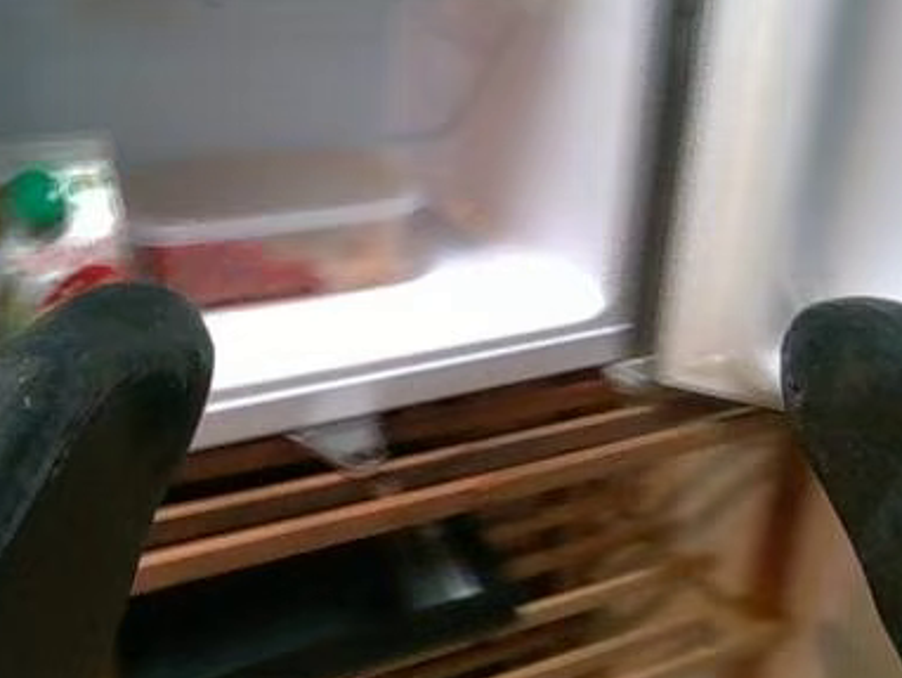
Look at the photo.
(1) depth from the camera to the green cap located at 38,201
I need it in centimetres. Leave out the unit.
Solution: 45.8
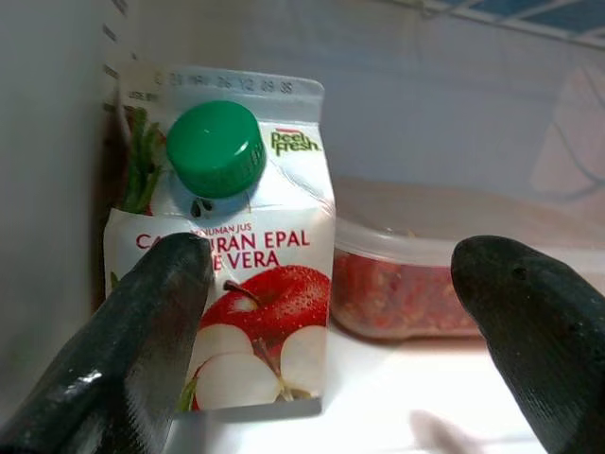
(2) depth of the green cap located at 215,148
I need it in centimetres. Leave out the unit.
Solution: 9.2
